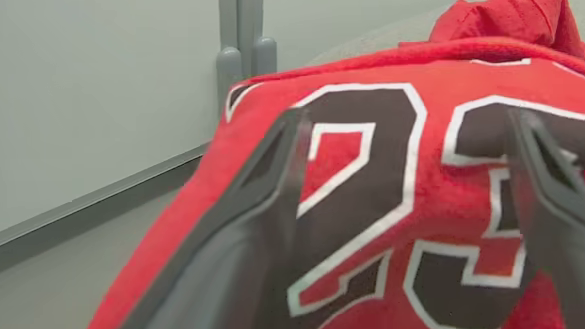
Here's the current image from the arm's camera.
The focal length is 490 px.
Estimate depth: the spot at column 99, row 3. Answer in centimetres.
Roughly 62.7 cm from the viewpoint.
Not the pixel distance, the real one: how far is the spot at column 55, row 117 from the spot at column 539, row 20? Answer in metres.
They're about 0.586 m apart.
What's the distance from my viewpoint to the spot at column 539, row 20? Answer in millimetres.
Its depth is about 380 mm.
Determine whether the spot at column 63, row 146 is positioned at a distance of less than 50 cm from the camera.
No.
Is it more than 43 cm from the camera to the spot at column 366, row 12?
Yes.
